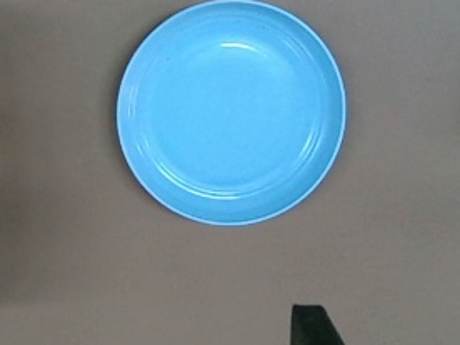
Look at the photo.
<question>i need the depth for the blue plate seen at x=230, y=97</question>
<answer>57.1 cm.</answer>
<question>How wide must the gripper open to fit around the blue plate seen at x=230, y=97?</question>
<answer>19.9 cm.</answer>
